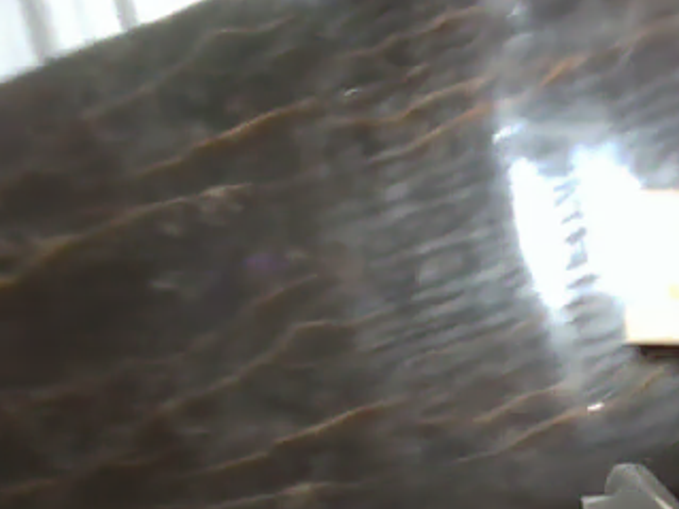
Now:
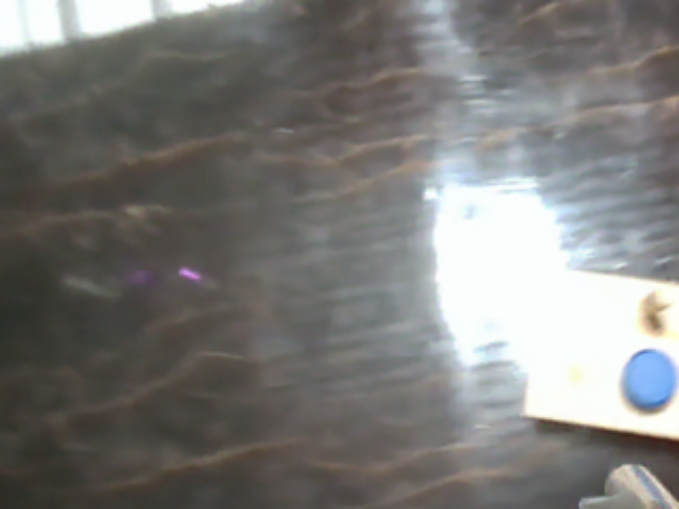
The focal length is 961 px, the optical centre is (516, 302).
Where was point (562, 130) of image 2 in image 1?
[629, 49]
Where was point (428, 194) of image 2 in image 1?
[500, 136]
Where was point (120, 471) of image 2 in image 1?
[235, 448]
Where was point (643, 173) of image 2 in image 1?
out of view
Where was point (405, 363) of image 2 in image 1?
[497, 308]
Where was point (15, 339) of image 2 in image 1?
[118, 332]
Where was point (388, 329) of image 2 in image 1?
[476, 277]
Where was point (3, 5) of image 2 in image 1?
[61, 5]
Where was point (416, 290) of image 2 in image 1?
[499, 235]
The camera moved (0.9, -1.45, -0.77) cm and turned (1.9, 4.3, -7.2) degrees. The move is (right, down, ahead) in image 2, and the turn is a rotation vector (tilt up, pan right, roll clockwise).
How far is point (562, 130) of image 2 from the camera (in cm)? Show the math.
In image 1: (629, 49)
Lens distortion: small
Corrected for the turn = (629, 49) rotated by (-1.9, -4.3, 7.2) degrees = (584, 96)
Shift in y = 96 - 130 = -34 px
Pixels from centre = 96 - 302 = -206 px
Depth = (focal length · move down - pixels from centre · move ahead) / shift = (961 · (-1.45) - (-206) · (-0.77)) / (-34) = (-1393.45 - 158.62) / (-34) = -1552.07 / (-34) = 45.6 cm
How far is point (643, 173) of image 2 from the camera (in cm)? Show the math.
In image 1: out of view, so can't triangulate
Depth by eye ≈ 45.3 cm
